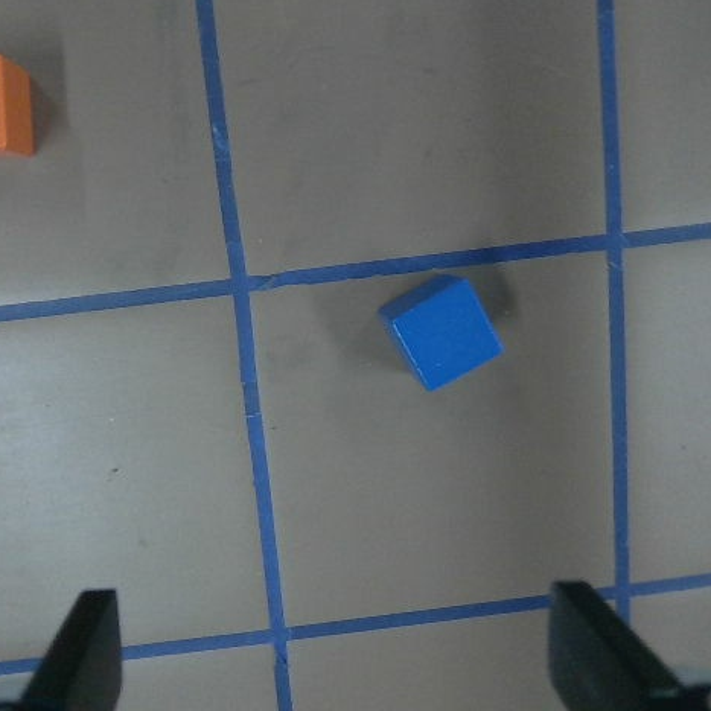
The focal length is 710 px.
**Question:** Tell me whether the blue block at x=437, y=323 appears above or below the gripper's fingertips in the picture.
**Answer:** above

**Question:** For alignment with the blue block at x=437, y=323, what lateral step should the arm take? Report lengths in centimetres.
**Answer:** right 7.8

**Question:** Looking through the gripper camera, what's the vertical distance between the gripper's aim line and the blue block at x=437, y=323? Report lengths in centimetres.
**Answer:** up 4.3

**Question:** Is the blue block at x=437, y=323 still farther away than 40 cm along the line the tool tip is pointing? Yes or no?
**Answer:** no

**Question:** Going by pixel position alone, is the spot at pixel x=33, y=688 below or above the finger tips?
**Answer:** below

